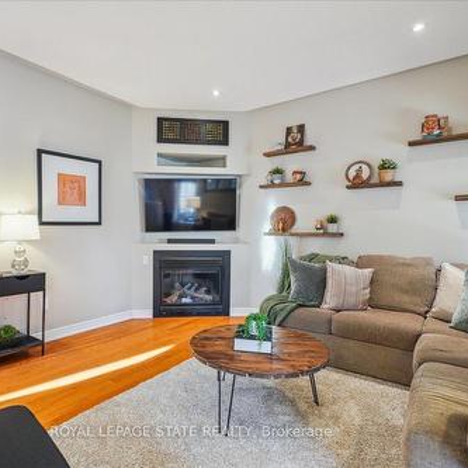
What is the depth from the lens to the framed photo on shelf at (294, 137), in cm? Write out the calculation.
Opposite edges: (294, 124), (294, 147)
Real size across the line of sight ≈ 29.3 cm
Size in the image = 147 − 124 = 23 px
Focal length ≈ 350 px
Depth = focal length × real size ÷ size in the image = 350 × 29.3 ÷ 23 = 445.9 cm
